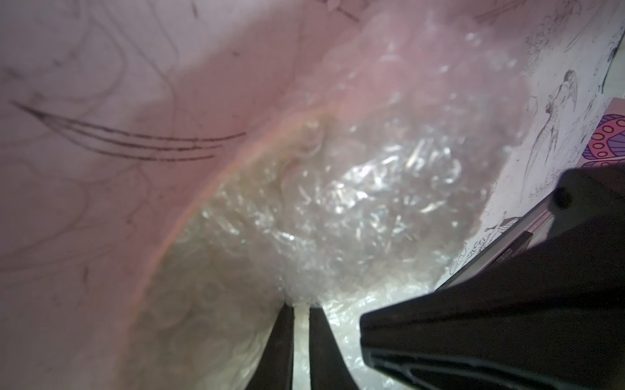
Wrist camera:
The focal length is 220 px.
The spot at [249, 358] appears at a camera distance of 87 millimetres.
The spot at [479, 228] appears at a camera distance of 173 millimetres.
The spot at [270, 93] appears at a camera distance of 64 millimetres.
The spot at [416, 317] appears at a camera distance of 72 millimetres.
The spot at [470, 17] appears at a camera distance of 97 millimetres.
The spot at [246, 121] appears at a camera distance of 63 millimetres.
